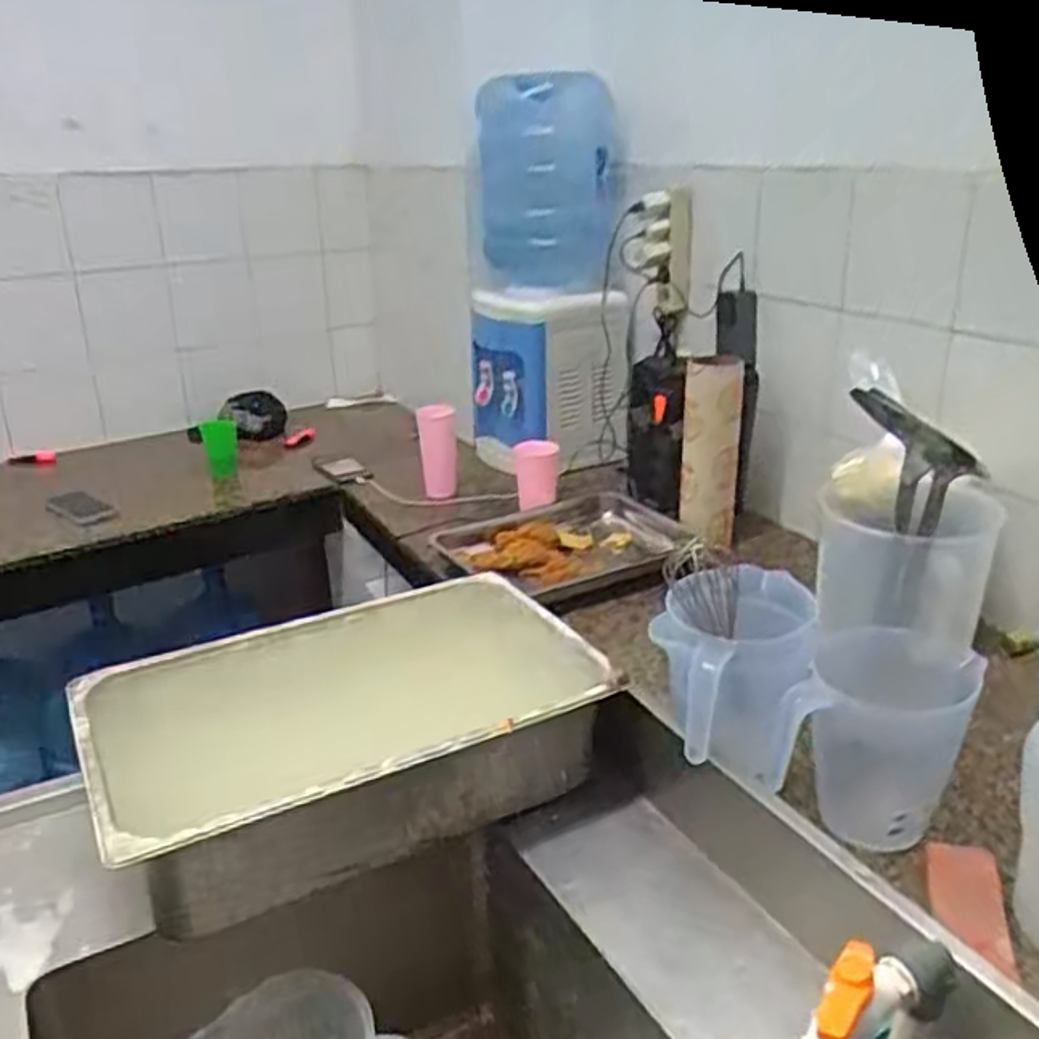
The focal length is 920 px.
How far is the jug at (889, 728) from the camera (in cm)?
92.4
